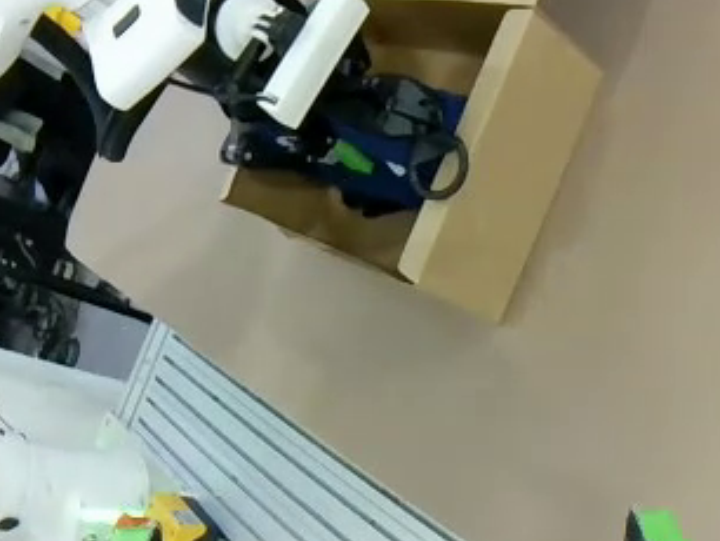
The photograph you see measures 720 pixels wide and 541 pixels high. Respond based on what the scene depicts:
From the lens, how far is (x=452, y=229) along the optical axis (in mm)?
492

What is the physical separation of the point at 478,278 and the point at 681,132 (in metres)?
0.153

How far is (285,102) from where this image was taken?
0.421m

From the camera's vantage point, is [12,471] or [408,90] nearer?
[408,90]

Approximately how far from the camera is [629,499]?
44.2 centimetres

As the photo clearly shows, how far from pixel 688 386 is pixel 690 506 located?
0.215 feet

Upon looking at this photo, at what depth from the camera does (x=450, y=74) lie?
0.644 m

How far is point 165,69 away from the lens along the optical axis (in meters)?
0.422

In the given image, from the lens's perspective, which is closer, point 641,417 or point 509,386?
point 641,417

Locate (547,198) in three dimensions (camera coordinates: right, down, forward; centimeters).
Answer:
(12.0, -4.6, 53.7)

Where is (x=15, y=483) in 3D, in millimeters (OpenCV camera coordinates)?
(-396, 242, 905)

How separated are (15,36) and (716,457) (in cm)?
44.1

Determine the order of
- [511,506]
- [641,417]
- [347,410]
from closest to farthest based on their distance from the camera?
1. [641,417]
2. [511,506]
3. [347,410]

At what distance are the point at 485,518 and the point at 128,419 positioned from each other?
2.338 ft

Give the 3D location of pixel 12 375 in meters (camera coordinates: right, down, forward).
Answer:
(-0.928, 0.275, 2.144)

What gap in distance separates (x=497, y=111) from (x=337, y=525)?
0.449m

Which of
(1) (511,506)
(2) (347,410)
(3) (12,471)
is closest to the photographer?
(1) (511,506)

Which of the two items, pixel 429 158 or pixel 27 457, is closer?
pixel 429 158

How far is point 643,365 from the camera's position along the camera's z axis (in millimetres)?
461

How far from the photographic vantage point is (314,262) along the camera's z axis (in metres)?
0.696

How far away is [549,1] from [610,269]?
21.9 centimetres

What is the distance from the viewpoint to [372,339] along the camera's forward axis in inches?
24.51

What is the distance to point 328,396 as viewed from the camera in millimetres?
639
